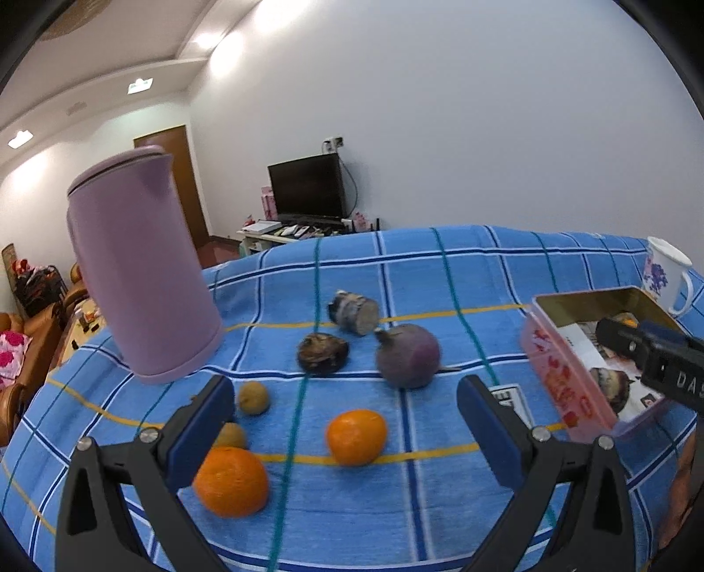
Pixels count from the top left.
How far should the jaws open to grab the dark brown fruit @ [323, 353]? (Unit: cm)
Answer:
4.4 cm
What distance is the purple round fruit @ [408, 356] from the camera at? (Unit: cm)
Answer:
18.4 cm
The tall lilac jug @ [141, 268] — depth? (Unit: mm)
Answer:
193 mm
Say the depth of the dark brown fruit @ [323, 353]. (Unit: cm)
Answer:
21.9 cm
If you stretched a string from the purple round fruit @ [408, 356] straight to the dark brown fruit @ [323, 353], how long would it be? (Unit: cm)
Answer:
7.1 cm
